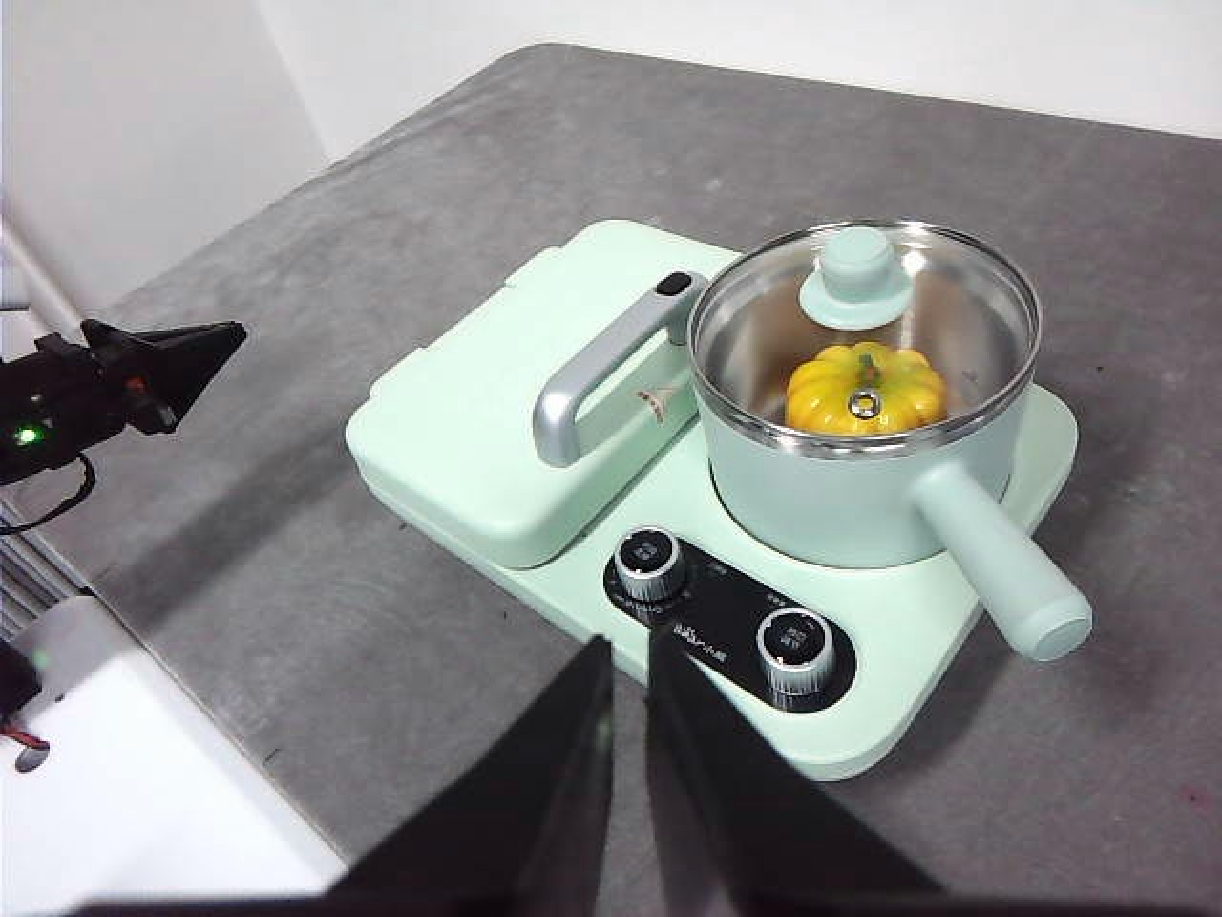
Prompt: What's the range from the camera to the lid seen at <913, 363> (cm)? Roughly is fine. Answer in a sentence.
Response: The lid seen at <913, 363> sits 43 cm from the camera.

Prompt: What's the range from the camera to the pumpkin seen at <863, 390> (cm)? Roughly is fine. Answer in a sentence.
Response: The pumpkin seen at <863, 390> sits 38 cm from the camera.

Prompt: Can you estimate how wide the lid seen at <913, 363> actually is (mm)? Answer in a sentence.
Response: In reality, the lid seen at <913, 363> is 104 mm wide.

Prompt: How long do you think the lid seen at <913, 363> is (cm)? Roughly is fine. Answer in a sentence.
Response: The length of the lid seen at <913, 363> is about 15 cm.

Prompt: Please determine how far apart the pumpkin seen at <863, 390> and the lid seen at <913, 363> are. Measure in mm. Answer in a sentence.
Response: The direct distance between the pumpkin seen at <863, 390> and the lid seen at <913, 363> works out to 58 mm.

